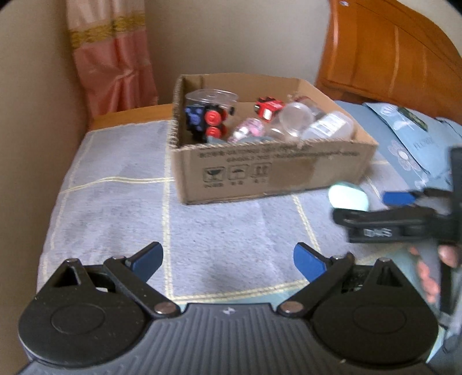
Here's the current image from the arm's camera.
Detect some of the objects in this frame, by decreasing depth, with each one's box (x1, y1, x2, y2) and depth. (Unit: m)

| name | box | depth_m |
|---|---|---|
| blue pillow | [335, 101, 450, 190] | 0.564 |
| pink curtain | [67, 0, 157, 117] | 0.386 |
| red toy car | [254, 97, 285, 122] | 0.333 |
| white round lid | [185, 89, 238, 106] | 0.304 |
| clear plastic container | [267, 102, 314, 141] | 0.291 |
| pink toy | [228, 118, 265, 142] | 0.270 |
| clear plastic container | [300, 111, 354, 140] | 0.235 |
| cardboard box | [169, 73, 377, 204] | 0.205 |

